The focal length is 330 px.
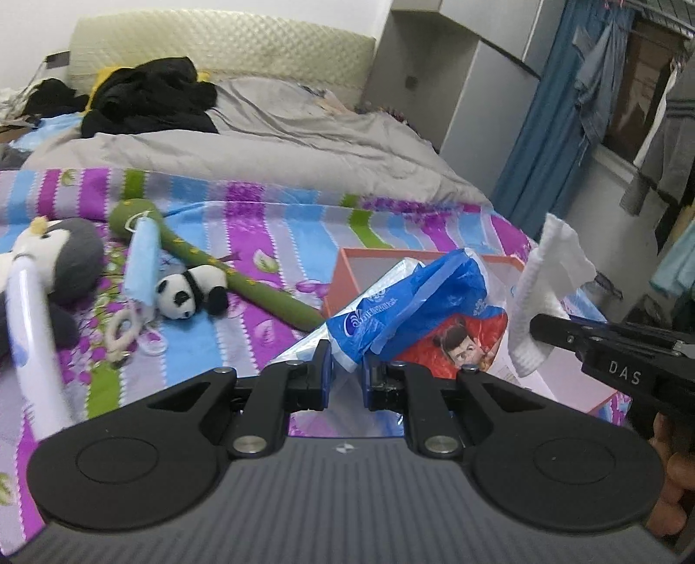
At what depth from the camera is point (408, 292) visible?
145 millimetres

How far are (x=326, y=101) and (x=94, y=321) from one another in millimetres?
1123

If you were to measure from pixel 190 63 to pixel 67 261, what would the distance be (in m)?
0.950

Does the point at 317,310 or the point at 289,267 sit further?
the point at 289,267

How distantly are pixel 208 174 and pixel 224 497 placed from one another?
0.642 m

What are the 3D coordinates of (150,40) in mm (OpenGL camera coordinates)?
(-1021, 1209, -1129)

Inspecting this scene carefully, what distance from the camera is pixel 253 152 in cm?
65.5

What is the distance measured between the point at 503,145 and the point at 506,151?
0.232 feet

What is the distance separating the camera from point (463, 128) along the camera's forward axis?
182.0 cm

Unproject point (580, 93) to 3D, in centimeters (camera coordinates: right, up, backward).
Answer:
(106.0, 80.6, -100.9)

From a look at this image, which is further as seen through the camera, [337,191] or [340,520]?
[337,191]

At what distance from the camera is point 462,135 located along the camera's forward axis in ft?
6.104

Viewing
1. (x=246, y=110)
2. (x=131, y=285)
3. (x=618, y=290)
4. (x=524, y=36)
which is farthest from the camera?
(x=618, y=290)

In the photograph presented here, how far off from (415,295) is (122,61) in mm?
1912

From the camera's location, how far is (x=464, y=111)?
173.1 centimetres

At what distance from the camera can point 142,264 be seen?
37.1 cm

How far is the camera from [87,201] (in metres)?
0.464

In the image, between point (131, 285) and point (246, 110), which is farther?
point (246, 110)

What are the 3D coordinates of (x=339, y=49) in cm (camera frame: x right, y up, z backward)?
(-4.1, 131.1, -159.4)

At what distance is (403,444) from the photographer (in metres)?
0.060

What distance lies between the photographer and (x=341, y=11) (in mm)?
1486

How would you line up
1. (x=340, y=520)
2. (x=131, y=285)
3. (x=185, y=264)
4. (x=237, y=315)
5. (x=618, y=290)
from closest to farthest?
(x=340, y=520) → (x=131, y=285) → (x=237, y=315) → (x=185, y=264) → (x=618, y=290)

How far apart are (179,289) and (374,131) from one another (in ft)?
3.292
